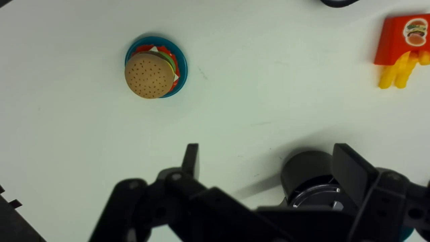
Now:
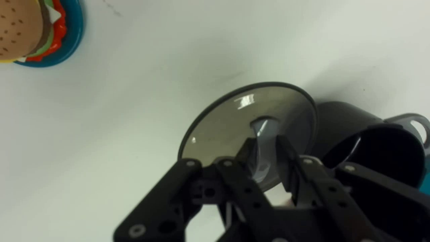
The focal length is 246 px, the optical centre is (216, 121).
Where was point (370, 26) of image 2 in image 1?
[351, 111]
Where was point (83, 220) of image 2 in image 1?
hidden
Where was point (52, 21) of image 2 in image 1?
[174, 80]
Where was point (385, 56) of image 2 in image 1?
[358, 130]
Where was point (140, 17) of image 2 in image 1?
[217, 81]
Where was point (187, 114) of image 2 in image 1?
[229, 139]
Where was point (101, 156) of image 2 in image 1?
[170, 152]
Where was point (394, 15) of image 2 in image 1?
[368, 108]
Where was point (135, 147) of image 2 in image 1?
hidden
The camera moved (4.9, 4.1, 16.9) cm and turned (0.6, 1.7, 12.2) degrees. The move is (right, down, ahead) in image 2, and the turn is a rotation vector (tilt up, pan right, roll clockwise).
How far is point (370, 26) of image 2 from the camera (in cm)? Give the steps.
Same point in image 1: (351, 111)
Lens distortion: small
Without the rotation = (351, 111) rotated by (-0.6, -1.7, -12.2) degrees = (337, 87)
Parallax in y = 87 - 26 = 61 px
Pixels from centre = 87 - 121 = -34 px
Depth = (focal length * move down - pixels from centre * move ahead) / parallax = (246 * 4.1 - (-34) * 16.9) / 61 = (1008.6 - (-574.6)) / 61 = 1583.2 / 61 = 26.0 cm
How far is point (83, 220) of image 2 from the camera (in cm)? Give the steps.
Same point in image 1: hidden, so can't triangulate
Depth ≈ 32.0 cm
